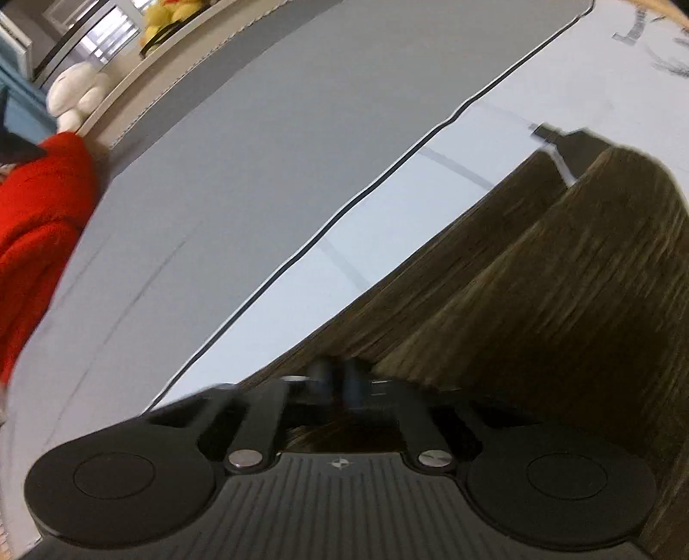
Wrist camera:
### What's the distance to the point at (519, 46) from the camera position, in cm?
24.1 cm

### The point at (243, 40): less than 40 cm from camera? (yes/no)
No

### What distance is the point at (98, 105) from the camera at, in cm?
69.2 cm

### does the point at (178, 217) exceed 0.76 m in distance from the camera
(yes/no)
No

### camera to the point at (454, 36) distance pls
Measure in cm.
29.0 cm

